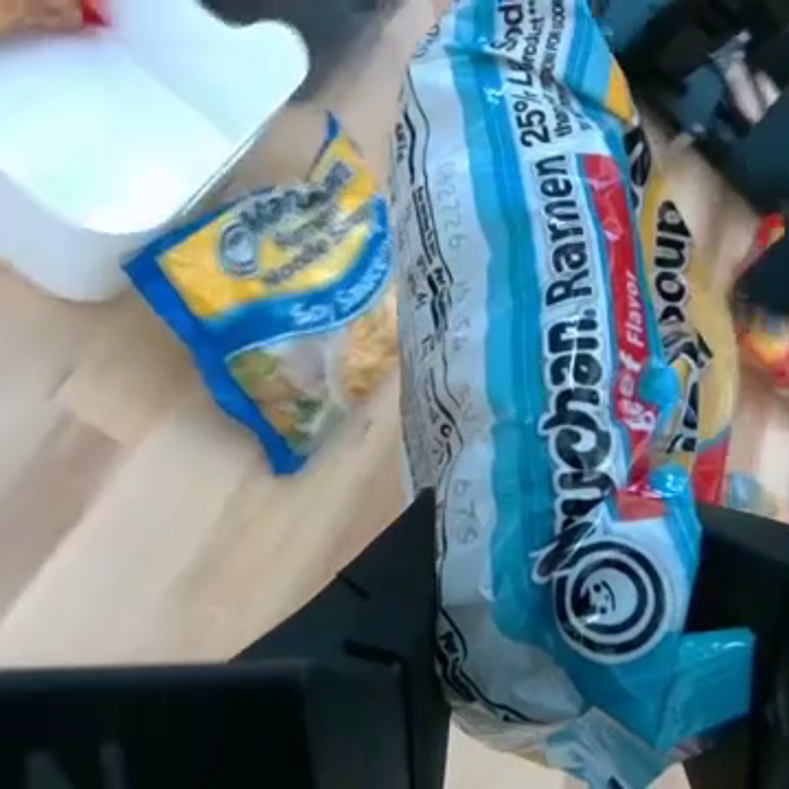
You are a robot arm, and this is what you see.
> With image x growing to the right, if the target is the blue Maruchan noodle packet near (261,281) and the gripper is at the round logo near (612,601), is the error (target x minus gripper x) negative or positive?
negative
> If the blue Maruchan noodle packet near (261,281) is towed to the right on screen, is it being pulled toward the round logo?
yes
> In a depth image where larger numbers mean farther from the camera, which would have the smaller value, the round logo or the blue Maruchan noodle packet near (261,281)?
the round logo
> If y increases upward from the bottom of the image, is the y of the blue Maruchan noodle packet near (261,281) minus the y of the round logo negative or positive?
positive
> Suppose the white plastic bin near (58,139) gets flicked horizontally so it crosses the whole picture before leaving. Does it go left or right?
right
